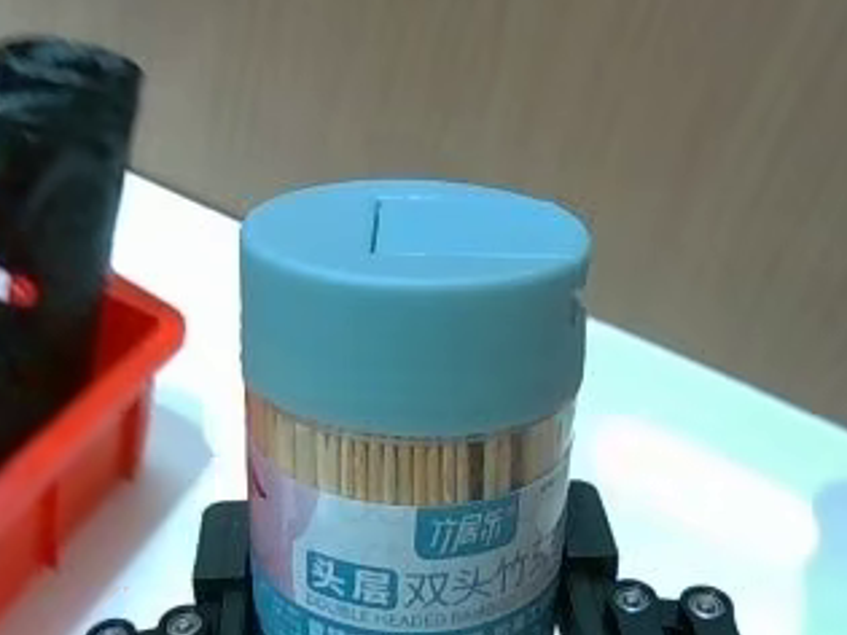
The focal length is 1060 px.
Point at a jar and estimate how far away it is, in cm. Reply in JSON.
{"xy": [415, 308], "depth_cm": 11.6}
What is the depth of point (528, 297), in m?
0.121
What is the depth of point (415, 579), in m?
0.126
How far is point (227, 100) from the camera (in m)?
0.539
